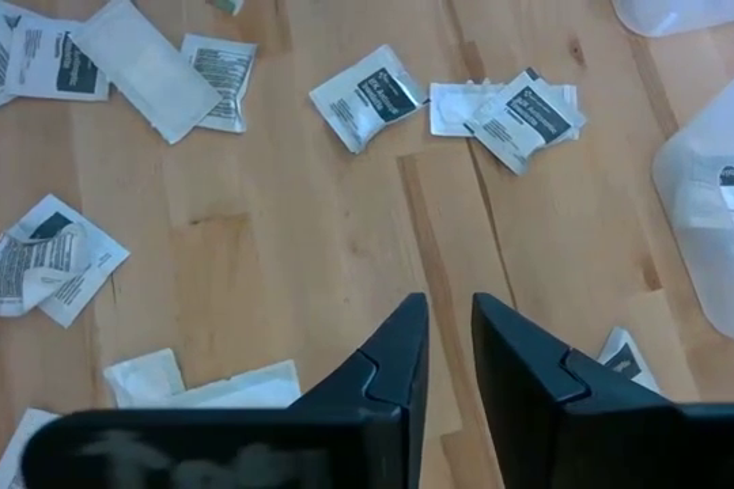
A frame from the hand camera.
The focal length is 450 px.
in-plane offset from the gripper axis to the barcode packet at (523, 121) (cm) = right: 5.1, up: 3.0
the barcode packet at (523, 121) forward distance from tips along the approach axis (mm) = 173
